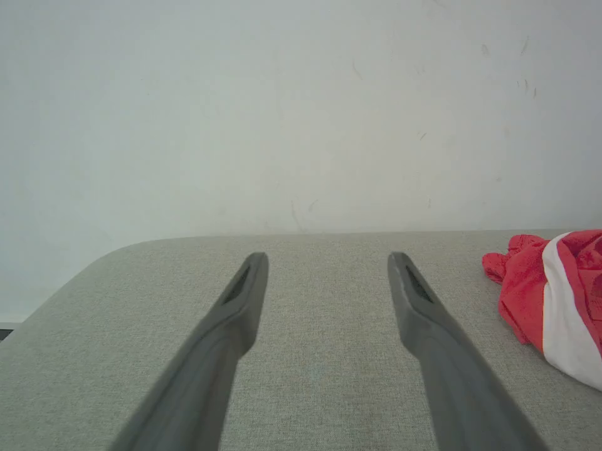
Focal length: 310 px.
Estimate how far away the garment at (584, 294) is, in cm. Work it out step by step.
Physical size ≈ 12.8 cm
Opposite edges: (574, 231), (601, 391)
Apparent size = √((601 - 574)² + (391 - 231)²) = 162 px
Depth = focal length · physical size / apparent size = 310 · 12.8 / 162 = 24.5 cm
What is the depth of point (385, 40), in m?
0.465
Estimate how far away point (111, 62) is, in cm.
47.4
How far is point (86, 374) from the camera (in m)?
0.252
